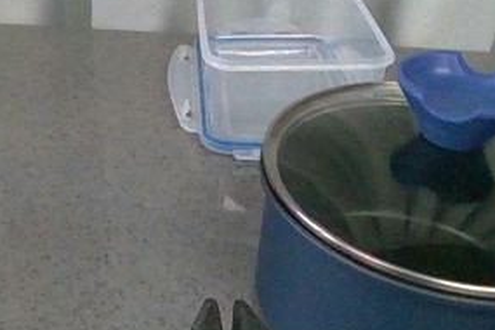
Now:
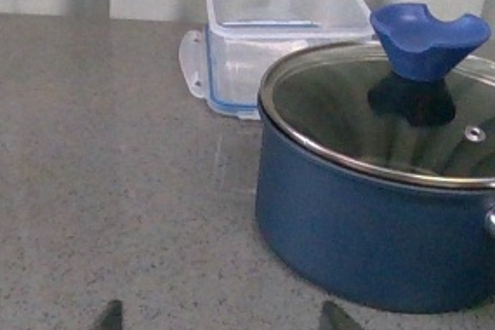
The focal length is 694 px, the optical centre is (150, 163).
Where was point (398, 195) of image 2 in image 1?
[433, 304]
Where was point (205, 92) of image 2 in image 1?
[197, 125]
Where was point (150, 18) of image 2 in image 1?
[136, 28]
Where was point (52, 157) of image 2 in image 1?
[23, 209]
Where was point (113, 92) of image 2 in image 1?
[94, 124]
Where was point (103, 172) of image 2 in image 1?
[80, 230]
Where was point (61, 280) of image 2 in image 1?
out of view
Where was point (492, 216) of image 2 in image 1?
out of view
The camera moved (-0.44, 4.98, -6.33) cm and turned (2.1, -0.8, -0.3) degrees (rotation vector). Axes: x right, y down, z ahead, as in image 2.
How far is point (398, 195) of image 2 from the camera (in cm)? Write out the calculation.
In image 1: (433, 304)
Lens distortion: small
With the camera's turn undone = (433, 304) rotated by (-2.1, 0.8, 0.3) degrees = (446, 333)
Parallax in y = 333 − 195 = 138 px
Pixels from centre = 333 − 163 = 170 px
Depth = (focal length × move down − pixels from centre × move ahead) ÷ parallax = (694 × 4.98 − 170 × (-6.33)) ÷ 138 = (3456.12 − (-1076.1)) ÷ 138 = 4532.22 ÷ 138 = 32.8 cm
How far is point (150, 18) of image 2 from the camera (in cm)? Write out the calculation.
In image 1: (136, 28)
Lens distortion: small
With the camera's turn undone = (136, 28) rotated by (-2.1, 0.8, 0.3) degrees = (146, 54)
Parallax in y = 54 − 18 = 36 px
Pixels from centre = 54 − 163 = -109 px
Depth = (focal length × move down − pixels from centre × move ahead) ÷ parallax = (694 × 4.98 − (-109) × (-6.33)) ÷ 36 = (3456.12 − 689.97) ÷ 36 = 2766.15 ÷ 36 = 76.8 cm
